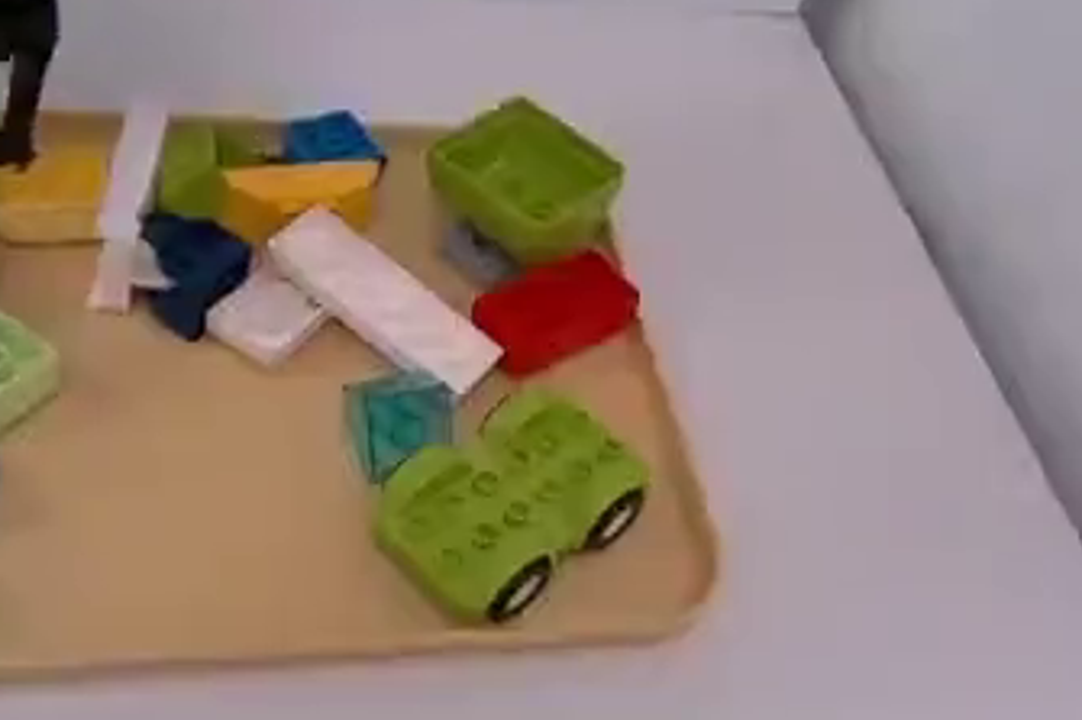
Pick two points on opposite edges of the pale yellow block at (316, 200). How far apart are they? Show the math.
Real size ≈ 6.0 cm
Edges: (223, 207), (371, 197)
Size in pixels = √((371 − 223)² + (207 − 197)²) = 148 px
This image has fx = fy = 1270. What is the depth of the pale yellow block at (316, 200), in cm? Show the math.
Depth = focal length × real size ÷ size in pixels = 1270 × 6.0 ÷ 148 = 51.5 cm
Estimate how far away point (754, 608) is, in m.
0.464
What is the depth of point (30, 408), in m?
0.448
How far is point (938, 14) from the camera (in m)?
0.658
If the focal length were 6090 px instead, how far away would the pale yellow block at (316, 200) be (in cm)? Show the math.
Depth = focal length × real size ÷ size in pixels = 6090 × 6.0 ÷ 148 = 246.9 cm
